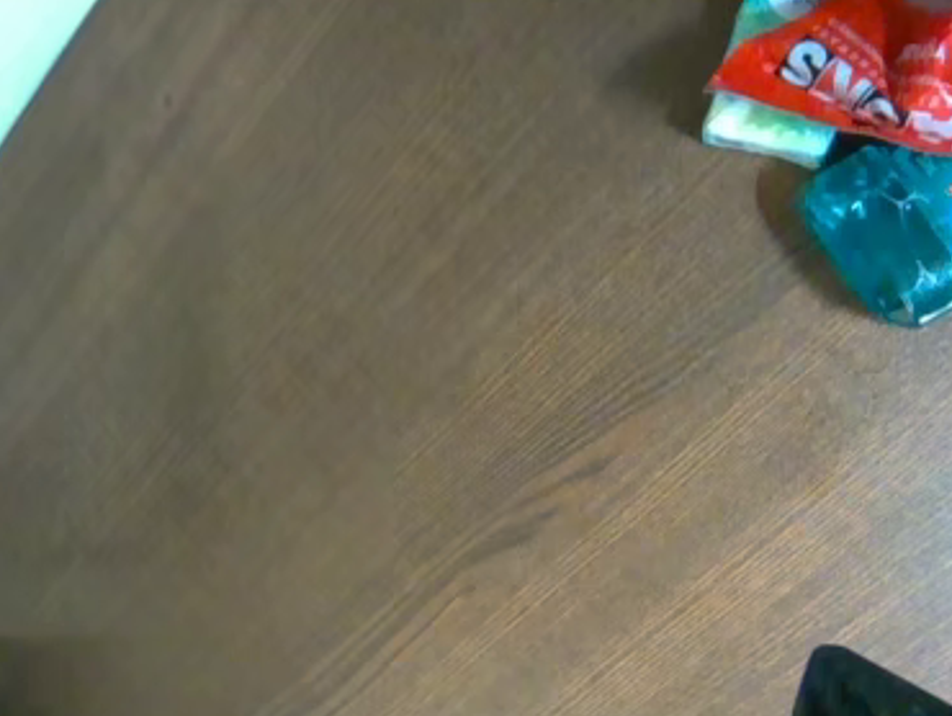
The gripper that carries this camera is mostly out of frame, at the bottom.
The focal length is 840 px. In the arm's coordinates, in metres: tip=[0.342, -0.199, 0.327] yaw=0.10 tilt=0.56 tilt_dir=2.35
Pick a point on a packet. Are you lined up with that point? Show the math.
Packet: at (894, 63)
Where the gripper would land: (644, 454)
Offset right in the picture: about 0.097 m
Offset up in the picture: about 0.158 m
Picture right, in the arm's axes = (cos(yaw), sin(yaw)) = (cos(0.10), sin(0.10)) = (0.995, 0.100)
Picture up, in the arm's axes = (-sin(yaw), cos(yaw)) = (-0.100, 0.995)
Move = offset right * picture right + offset up * picture up = 0.097 * (0.995, 0.100) + 0.158 * (-0.100, 0.995) = (0.081, 0.167) m
Goal = tip + move = (0.342, -0.199) + (0.081, 0.167) = (0.423, -0.032) m
Distance to move = sqrt(0.081^2 + 0.167^2) = 0.186 m
Lined up (within 0.02 m)? 0.186 >= 0.02, so no
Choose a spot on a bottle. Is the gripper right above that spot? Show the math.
Bottle: at (927, 220)
Where the gripper would land: (644, 454)
Offset right in the picture: about 0.112 m
Offset up in the picture: about 0.100 m
Picture right, in the arm's axes = (cos(yaw), sin(yaw)) = (cos(0.10), sin(0.10)) = (0.995, 0.100)
Picture up, in the arm's axes = (-sin(yaw), cos(yaw)) = (-0.100, 0.995)
Move = offset right * picture right + offset up * picture up = 0.112 * (0.995, 0.100) + 0.100 * (-0.100, 0.995) = (0.101, 0.111) m
Goal = tip + move = (0.342, -0.199) + (0.101, 0.111) = (0.443, -0.088) m
Distance to move = sqrt(0.101^2 + 0.111^2) = 0.150 m
Lined up (within 0.02 m)? 0.150 >= 0.02, so no
